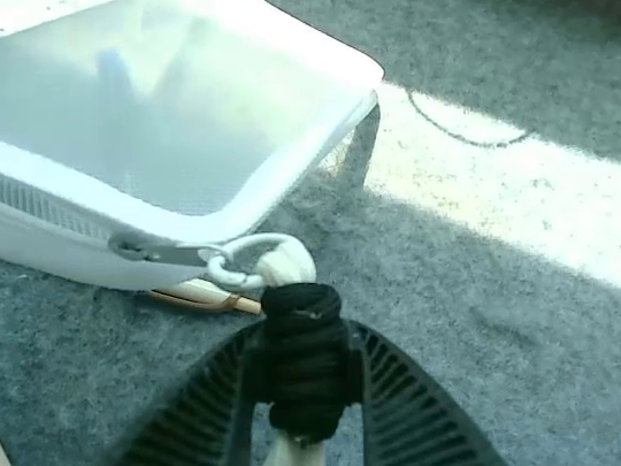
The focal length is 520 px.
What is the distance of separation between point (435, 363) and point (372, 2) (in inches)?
8.91

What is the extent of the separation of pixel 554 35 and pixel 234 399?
0.332 meters

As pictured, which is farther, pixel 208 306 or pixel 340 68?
pixel 340 68

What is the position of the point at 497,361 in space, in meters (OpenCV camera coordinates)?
(0.086, 0.060, 0.235)

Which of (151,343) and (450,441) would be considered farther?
(151,343)

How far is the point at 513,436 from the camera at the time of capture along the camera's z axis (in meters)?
0.222

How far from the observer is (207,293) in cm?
23.1

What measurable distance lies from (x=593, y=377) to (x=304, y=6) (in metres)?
0.262

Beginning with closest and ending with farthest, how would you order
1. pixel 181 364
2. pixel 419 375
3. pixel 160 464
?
pixel 160 464, pixel 419 375, pixel 181 364

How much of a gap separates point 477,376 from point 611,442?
65 millimetres

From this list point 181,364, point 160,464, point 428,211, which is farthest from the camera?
point 428,211

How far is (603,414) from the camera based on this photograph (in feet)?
0.750

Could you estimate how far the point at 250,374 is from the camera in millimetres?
109

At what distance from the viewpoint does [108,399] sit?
0.216 m

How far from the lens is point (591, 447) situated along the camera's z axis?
222mm

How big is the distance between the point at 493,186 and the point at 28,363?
9.28 inches

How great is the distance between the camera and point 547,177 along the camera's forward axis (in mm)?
282

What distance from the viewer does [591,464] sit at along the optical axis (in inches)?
8.62

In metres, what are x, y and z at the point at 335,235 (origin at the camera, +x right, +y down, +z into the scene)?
(0.012, 0.001, 0.256)

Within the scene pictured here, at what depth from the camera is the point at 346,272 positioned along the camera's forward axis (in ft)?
0.813

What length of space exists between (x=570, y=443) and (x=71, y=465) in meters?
0.207

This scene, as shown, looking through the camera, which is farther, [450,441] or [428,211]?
[428,211]

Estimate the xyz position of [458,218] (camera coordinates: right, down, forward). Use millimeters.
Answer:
(77, -8, 266)
